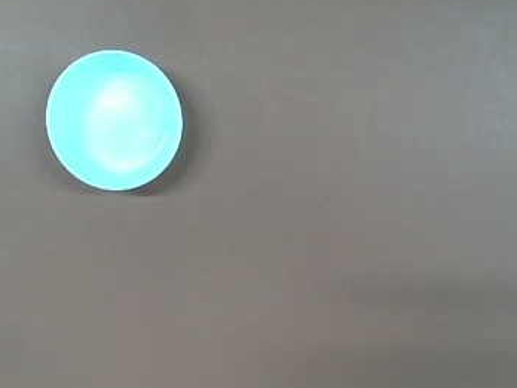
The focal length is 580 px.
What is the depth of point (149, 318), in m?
0.586
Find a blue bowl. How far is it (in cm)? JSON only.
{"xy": [116, 121], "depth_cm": 54.3}
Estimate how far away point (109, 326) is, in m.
0.587
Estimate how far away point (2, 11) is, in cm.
52.8
